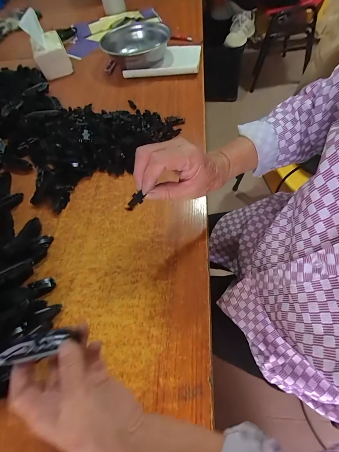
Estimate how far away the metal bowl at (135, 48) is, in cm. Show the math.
Edge pixels: (103, 51), (171, 32)
True size ≈ 21.6 cm
Size in the image = sqrt((171 - 103)^2 + (51 - 32)^2) = 71 px
Focal length ≈ 230 px
Depth = focal length * true size / size in the image = 230 * 21.6 / 71 = 70.0 cm
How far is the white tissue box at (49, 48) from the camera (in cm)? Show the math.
Edge pixels: (29, 7), (61, 77)
True size ≈ 23.9 cm
Size in the image = sqrt((61 - 29)^2 + (77 - 7)^2) = 77 px
Depth = focal length * true size / size in the image = 230 * 23.9 / 77 = 71.4 cm
